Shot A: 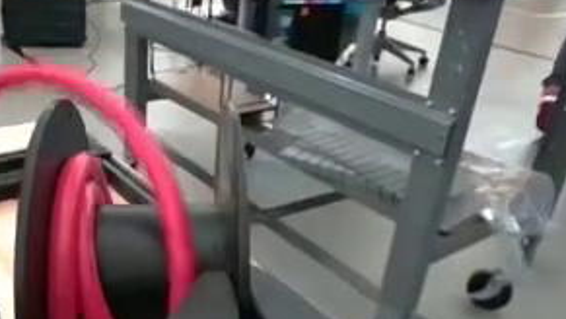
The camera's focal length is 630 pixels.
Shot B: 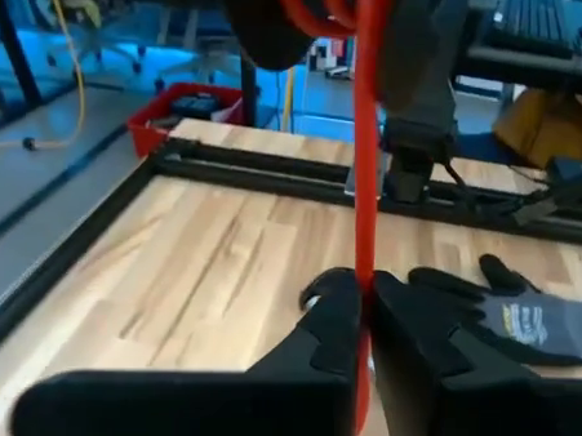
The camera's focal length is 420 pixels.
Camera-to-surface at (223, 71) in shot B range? I'd estimate 2.82 metres.
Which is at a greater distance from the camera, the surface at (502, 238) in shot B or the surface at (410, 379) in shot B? That would be the surface at (502, 238) in shot B.
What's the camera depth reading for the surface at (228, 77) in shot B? Depth: 2.82 metres.
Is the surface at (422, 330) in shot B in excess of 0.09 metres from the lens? No
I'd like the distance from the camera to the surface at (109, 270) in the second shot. That's 0.48 metres.
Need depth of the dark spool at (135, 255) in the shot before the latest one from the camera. The dark spool at (135, 255) in the shot before the latest one sits about 0.11 metres away.
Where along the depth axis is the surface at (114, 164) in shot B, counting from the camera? Looks like 2.17 metres.
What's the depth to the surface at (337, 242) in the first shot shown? The surface at (337, 242) in the first shot shown sits about 2.14 metres away.
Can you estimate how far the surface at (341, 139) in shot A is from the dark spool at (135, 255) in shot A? Roughly 1.59 metres in a straight line.
